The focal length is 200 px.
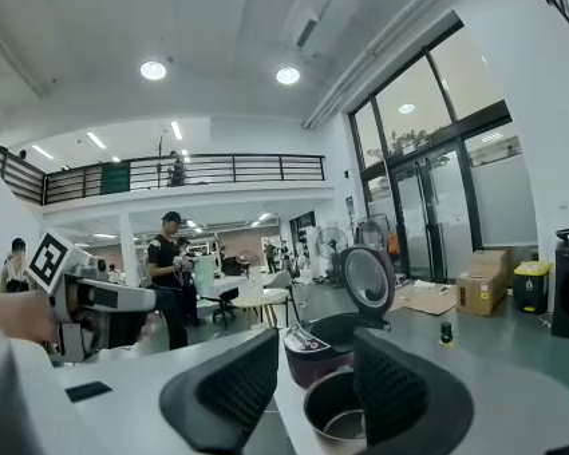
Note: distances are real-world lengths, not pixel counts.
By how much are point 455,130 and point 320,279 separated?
4414 mm

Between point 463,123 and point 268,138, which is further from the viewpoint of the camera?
point 268,138

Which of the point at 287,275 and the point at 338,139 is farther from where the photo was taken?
the point at 338,139

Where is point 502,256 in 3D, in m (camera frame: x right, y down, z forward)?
(2.736, 0.374, 1.670)

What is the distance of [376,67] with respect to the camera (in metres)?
3.22

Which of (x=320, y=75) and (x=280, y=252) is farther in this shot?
(x=280, y=252)

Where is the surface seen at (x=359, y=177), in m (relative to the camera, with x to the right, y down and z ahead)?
(1.849, -1.272, 4.735)

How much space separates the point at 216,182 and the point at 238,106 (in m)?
2.09

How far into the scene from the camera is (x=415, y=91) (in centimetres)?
292.9

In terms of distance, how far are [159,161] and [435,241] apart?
20.131ft

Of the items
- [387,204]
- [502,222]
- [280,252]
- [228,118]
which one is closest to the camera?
[502,222]

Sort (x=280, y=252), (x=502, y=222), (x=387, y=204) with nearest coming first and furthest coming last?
(x=502, y=222) < (x=387, y=204) < (x=280, y=252)

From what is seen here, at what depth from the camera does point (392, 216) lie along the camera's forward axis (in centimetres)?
390.7

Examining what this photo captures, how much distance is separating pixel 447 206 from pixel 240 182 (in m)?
4.29

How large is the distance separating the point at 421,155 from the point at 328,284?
140.23 inches

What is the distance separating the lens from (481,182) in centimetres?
212.4

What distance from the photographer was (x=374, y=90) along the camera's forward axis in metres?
3.83

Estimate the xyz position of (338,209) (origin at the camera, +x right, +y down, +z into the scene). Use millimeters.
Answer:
(1440, -496, 5322)

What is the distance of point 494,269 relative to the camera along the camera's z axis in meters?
1.68

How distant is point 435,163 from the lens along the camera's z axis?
9.319 ft

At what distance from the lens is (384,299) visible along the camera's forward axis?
629mm

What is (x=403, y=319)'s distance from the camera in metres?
2.26

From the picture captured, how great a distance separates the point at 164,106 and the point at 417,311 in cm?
642.2
